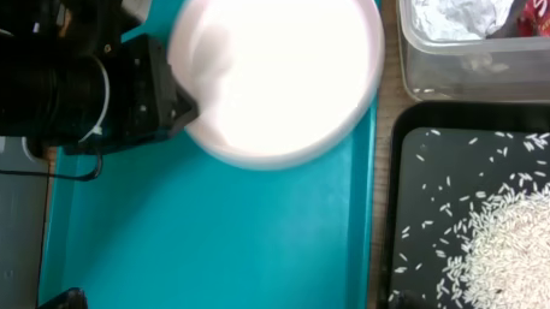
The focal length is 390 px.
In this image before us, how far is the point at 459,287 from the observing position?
0.294 meters

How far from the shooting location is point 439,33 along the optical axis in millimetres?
288

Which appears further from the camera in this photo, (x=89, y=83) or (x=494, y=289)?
(x=494, y=289)

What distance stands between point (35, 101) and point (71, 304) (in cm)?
15.0

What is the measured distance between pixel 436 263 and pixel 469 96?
12.7 cm

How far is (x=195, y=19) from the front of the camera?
1.194 ft

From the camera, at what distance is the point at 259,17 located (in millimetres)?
353

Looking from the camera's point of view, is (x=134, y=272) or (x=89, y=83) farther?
(x=134, y=272)

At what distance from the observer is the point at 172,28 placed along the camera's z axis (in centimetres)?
38.4

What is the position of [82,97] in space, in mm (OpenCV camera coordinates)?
(-110, -33, 215)

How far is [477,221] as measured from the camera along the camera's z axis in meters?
0.299

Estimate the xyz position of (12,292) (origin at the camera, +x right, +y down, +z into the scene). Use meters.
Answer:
(-0.252, 0.133, 0.346)

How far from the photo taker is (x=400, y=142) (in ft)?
1.047

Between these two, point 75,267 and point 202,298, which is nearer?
point 202,298

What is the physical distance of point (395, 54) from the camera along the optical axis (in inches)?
13.04

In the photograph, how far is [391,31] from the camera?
0.334 meters

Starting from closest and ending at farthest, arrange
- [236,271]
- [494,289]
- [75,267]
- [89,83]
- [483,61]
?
[89,83], [483,61], [494,289], [236,271], [75,267]

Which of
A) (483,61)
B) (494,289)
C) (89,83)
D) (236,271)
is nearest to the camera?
(89,83)

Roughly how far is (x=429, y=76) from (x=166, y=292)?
28.1 cm

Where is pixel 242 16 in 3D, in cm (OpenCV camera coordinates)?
(-3.0, -12.5, 35.7)

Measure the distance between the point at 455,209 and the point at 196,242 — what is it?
0.211m

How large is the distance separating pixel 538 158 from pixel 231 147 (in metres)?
0.228

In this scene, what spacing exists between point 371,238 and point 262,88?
0.501 ft
